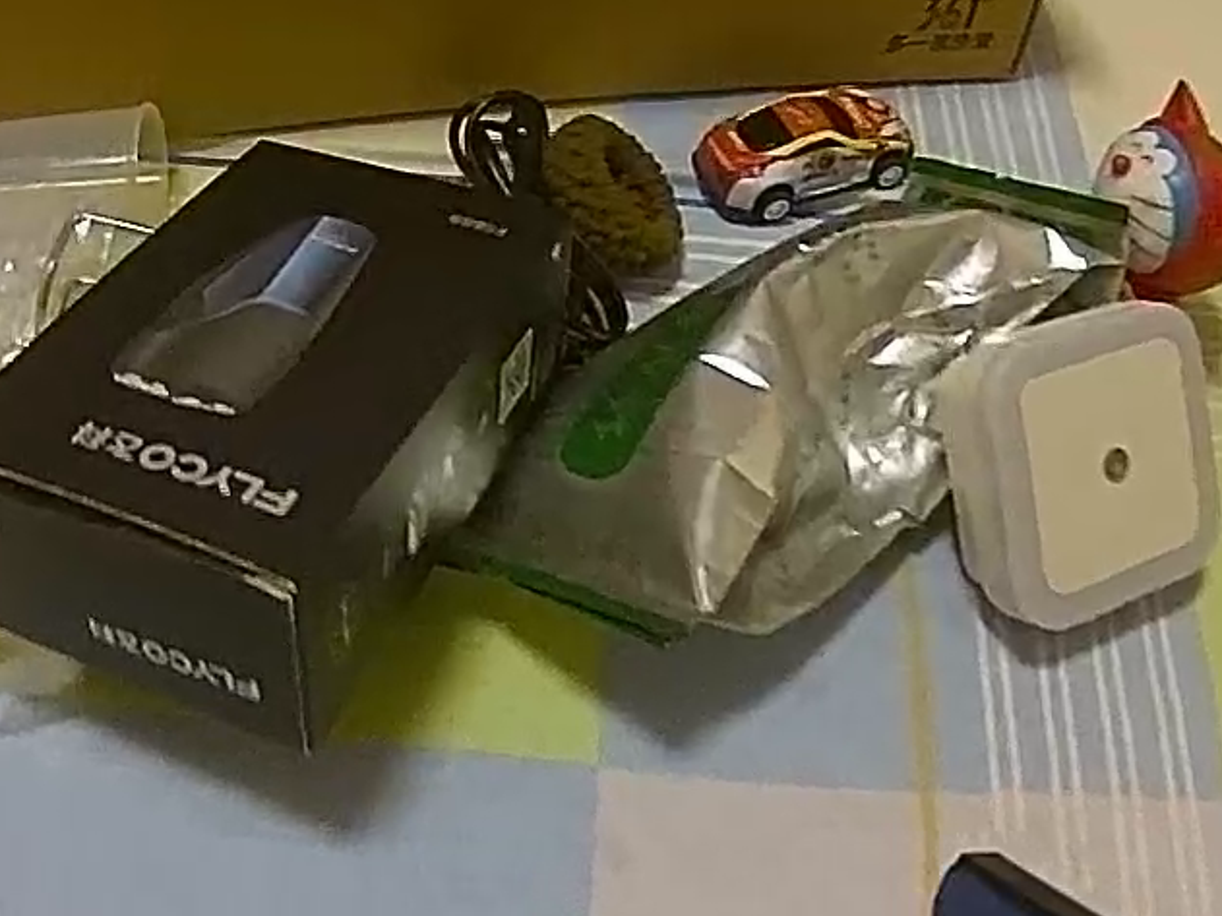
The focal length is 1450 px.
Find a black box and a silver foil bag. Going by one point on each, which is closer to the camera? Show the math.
Black box: pixel (219, 465), depth ≈ 24.0 cm
Silver foil bag: pixel (736, 458), depth ≈ 28.5 cm
Comparison: 24.0 < 28.5
Closer to the camera: black box
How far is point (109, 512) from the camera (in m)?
0.232
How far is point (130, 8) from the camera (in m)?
0.350
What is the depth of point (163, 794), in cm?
28.3
